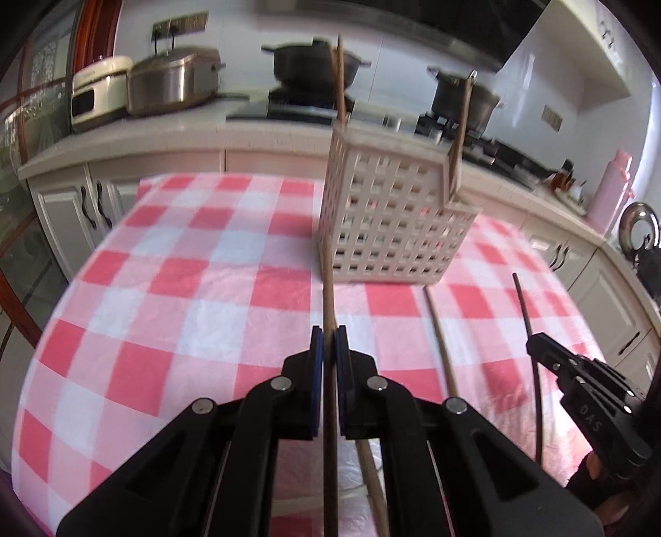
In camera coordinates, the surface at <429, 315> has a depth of 0.253 meters.
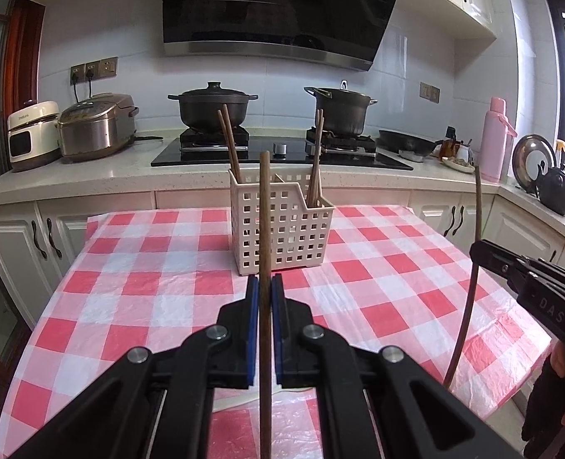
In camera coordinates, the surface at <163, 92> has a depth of 0.912 meters.
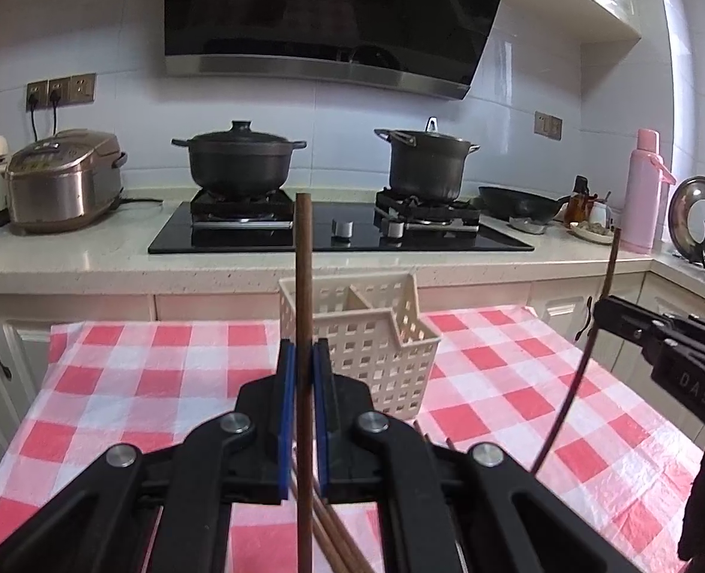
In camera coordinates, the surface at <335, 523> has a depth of 0.263 meters.
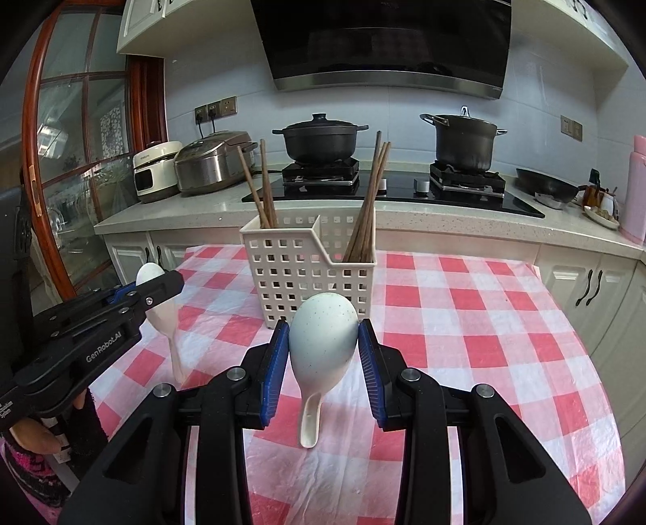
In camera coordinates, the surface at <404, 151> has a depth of 0.930 meters.
